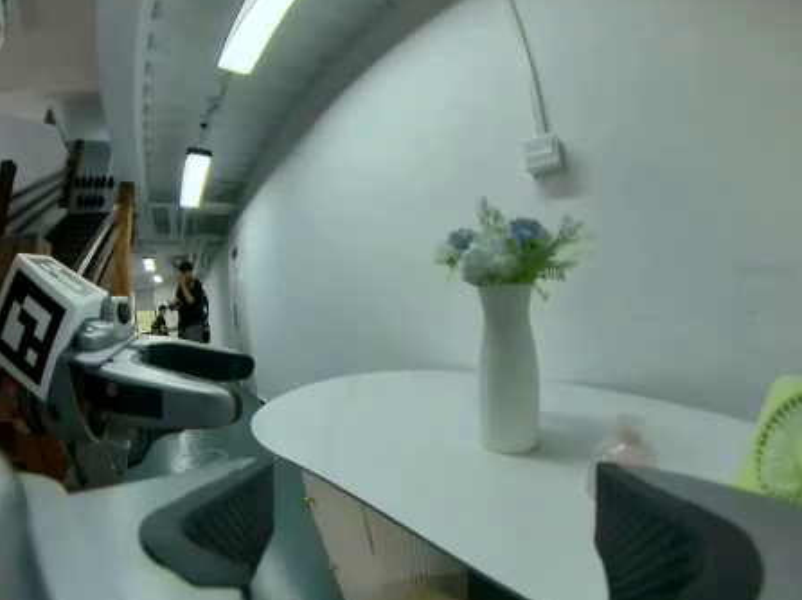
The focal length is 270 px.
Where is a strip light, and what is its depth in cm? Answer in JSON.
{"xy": [196, 167], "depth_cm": 164.4}
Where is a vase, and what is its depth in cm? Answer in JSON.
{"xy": [507, 370], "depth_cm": 34.8}
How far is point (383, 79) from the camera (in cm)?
98.0
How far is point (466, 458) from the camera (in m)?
0.351
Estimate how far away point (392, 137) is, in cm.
96.8
